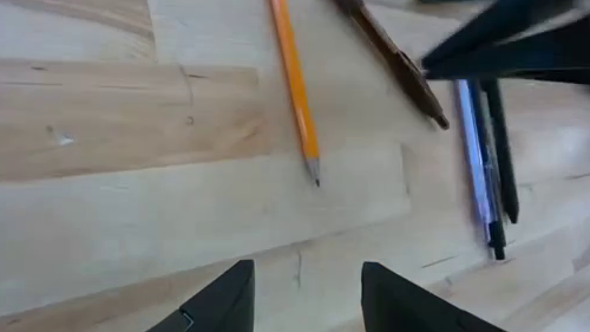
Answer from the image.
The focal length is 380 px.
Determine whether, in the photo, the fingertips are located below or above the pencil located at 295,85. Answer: below
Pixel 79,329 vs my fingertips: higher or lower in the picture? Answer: lower
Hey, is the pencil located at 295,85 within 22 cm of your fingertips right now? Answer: yep
